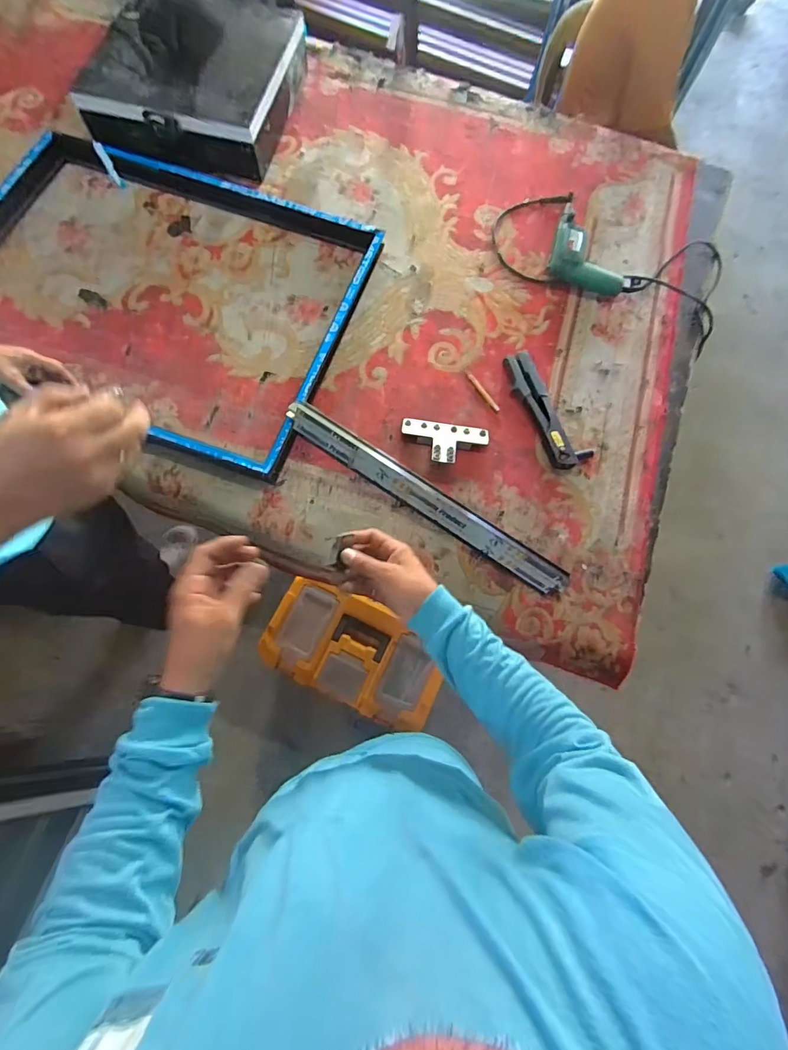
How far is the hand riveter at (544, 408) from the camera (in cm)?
83.6
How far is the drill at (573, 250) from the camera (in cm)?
93.4
